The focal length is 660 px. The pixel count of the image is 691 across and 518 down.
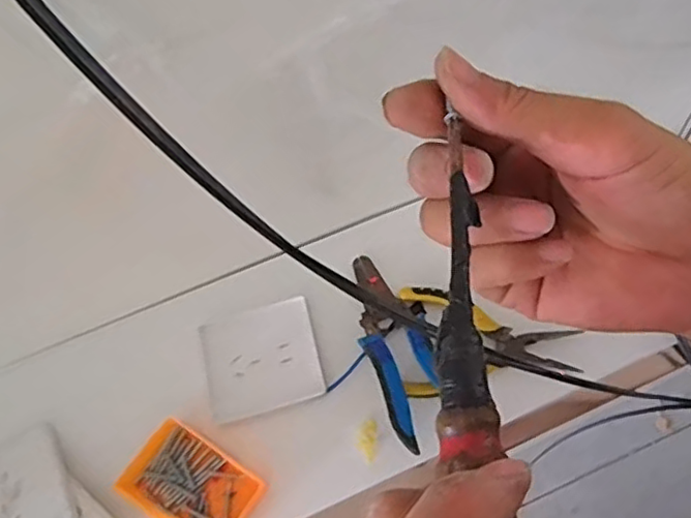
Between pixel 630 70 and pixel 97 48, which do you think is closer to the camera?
pixel 97 48

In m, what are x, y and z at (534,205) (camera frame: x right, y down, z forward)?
(0.068, -0.019, 0.227)

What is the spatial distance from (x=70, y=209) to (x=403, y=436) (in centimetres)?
50.1

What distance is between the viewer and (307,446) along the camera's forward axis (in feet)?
1.746

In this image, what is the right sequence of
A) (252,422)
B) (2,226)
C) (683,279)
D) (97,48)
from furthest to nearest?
(2,226)
(252,422)
(97,48)
(683,279)

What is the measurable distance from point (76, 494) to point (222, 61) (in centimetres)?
34.5

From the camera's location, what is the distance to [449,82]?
21.7 centimetres

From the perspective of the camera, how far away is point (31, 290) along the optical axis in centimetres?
76.5

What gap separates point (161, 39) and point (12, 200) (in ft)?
1.746

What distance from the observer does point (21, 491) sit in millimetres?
535

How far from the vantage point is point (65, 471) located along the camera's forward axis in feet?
1.770

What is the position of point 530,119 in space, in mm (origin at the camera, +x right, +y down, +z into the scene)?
(62, -47, 214)

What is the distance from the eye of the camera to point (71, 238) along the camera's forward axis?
0.800m

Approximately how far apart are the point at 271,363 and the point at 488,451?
1.284 ft

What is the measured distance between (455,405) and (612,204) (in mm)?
91

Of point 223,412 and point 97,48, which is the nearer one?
point 97,48

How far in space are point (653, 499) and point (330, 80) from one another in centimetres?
53.9

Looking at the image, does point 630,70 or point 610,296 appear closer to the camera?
point 610,296

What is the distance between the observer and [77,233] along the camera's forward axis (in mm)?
806

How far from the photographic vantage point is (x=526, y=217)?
22.6 centimetres

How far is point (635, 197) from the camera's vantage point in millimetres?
212

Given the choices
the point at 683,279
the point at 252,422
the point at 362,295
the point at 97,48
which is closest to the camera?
the point at 683,279

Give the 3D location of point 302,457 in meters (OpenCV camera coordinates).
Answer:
(-0.029, 0.154, 0.530)
